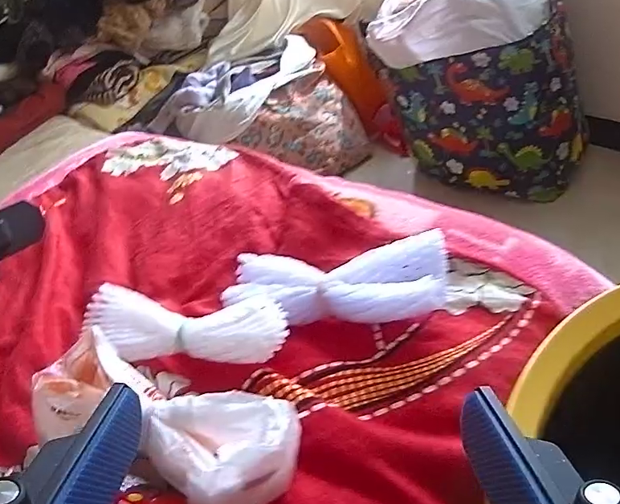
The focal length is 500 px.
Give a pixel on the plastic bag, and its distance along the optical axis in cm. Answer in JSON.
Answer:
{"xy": [218, 445], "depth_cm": 20.8}

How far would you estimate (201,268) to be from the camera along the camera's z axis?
40.1 centimetres

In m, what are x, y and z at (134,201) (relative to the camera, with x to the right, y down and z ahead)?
(-0.204, -0.060, 0.546)

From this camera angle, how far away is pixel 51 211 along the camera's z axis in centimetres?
61.2

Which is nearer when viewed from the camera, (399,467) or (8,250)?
(8,250)

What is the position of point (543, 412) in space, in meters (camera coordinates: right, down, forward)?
(0.112, 0.076, 0.209)

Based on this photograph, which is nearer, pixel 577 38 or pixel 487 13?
pixel 487 13

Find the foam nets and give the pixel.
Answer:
(193, 333)

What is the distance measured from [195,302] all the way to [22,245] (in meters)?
0.212

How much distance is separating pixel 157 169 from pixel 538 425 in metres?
0.547

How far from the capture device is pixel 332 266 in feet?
1.170

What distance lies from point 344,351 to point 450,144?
1.035 metres

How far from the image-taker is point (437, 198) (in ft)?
4.369

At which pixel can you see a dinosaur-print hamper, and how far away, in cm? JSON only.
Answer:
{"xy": [491, 116], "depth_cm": 107.7}

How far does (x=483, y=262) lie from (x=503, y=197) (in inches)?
40.52

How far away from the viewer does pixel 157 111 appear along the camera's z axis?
1649 mm

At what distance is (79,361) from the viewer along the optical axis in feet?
0.893

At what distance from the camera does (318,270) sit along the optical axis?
329 millimetres

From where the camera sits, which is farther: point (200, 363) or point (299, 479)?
point (200, 363)

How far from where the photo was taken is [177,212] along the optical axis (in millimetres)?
477
